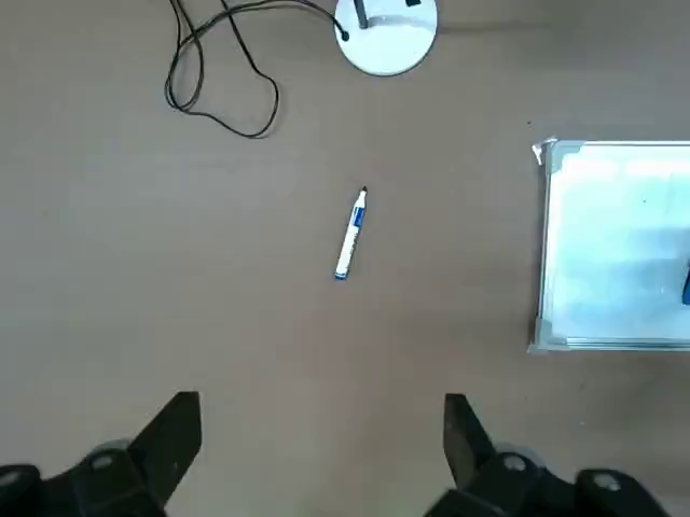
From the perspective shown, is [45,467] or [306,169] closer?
[306,169]

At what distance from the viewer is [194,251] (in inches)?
24.34

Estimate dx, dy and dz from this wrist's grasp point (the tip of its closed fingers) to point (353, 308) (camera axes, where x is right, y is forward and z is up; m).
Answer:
(0.017, 0.461, -0.014)

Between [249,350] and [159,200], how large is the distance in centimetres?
25.9

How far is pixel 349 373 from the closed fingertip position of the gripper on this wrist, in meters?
0.485

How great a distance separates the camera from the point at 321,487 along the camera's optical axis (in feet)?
2.127

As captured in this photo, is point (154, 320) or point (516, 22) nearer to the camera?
point (516, 22)

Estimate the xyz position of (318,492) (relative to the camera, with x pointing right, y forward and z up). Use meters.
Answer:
(-0.044, 0.650, -0.357)

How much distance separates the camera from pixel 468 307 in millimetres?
611

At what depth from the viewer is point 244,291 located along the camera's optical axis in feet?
2.038

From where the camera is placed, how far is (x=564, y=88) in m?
0.571

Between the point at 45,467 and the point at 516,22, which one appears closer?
the point at 516,22

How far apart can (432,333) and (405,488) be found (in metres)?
0.249

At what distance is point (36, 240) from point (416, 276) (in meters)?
0.573

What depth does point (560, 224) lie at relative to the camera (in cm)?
58.5

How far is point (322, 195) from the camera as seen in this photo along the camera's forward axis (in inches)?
23.69

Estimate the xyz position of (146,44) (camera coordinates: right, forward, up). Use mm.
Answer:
(-285, 589, 313)

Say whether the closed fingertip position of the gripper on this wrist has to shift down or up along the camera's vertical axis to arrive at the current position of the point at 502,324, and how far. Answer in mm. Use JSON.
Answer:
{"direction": "down", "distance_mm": 38}

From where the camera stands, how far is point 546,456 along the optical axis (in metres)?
0.630

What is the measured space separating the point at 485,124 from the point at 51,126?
0.627 meters

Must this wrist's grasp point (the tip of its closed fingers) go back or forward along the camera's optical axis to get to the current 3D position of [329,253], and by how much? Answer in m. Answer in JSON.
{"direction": "forward", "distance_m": 0.454}

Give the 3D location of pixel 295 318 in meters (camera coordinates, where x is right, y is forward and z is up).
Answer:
(-0.075, 0.622, -0.080)

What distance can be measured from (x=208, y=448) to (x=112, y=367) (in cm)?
19.5

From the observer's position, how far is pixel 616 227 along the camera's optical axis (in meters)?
0.582

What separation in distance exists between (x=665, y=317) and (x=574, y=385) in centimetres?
16.0
